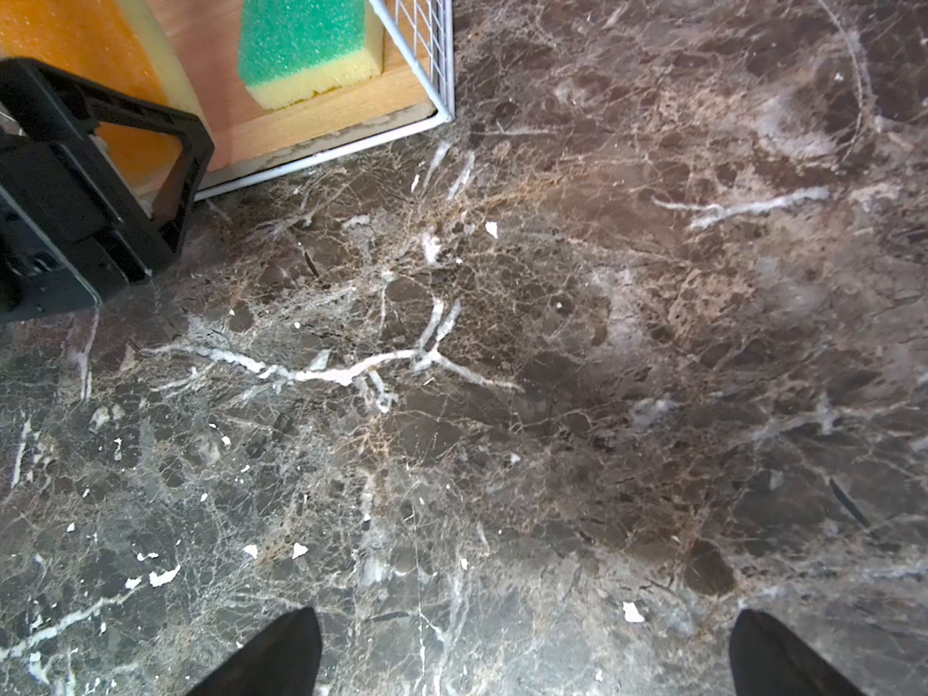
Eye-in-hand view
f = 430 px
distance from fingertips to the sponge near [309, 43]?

9.7 inches

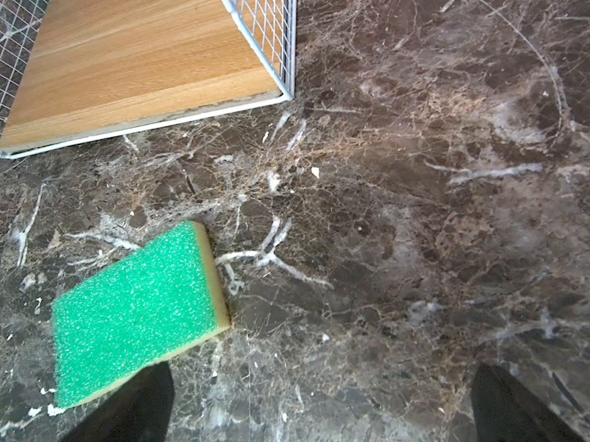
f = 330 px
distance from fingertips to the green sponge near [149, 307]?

6.1 inches

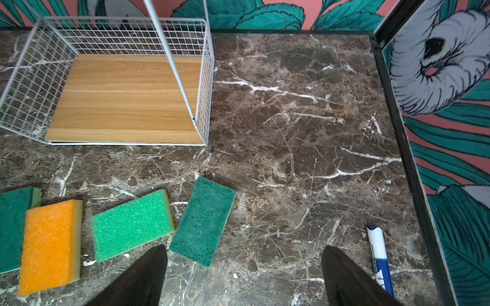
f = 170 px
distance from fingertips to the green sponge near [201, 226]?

7.8 inches

